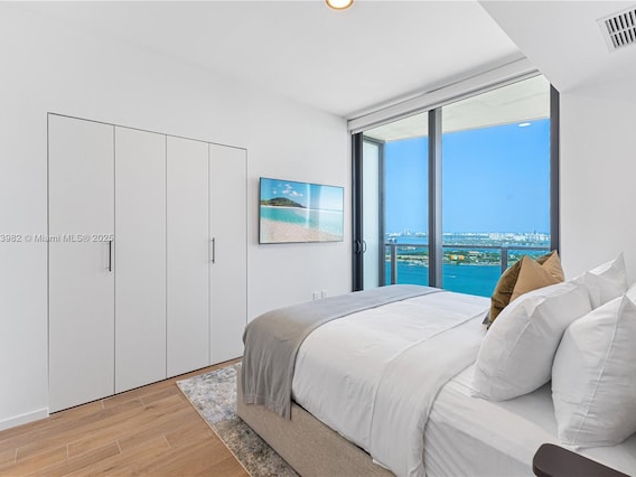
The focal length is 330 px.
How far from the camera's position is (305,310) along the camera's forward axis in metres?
2.15

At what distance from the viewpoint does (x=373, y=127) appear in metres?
4.28

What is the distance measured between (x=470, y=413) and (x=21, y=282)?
2830 millimetres

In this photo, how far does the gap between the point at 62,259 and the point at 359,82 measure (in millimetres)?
3028

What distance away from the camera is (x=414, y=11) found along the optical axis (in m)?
2.29

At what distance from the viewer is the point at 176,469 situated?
1823 millimetres

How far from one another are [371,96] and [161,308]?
3.07m

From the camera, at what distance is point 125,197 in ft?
9.04

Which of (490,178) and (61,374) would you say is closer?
(61,374)

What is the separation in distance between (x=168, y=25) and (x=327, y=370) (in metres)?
2.65

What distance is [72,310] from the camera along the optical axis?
8.30 ft

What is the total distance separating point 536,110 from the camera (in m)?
3.95

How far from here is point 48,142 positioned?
2.44m

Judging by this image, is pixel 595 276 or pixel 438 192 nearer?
pixel 595 276

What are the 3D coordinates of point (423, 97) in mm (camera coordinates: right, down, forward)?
(1146, -1517, 3579)

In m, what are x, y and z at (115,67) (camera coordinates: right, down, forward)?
(-1.62, -1.37, 2.73)

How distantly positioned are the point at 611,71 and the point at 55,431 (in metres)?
4.15

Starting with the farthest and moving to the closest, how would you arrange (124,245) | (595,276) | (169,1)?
(124,245), (169,1), (595,276)

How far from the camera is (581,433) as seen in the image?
0.89m

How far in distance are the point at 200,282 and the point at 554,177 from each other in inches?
126

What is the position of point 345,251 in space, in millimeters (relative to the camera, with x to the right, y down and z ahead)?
(374, 173, 4502)

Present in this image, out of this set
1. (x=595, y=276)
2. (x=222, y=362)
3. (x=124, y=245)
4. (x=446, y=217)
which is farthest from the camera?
(x=446, y=217)

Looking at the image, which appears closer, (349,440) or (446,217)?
(349,440)
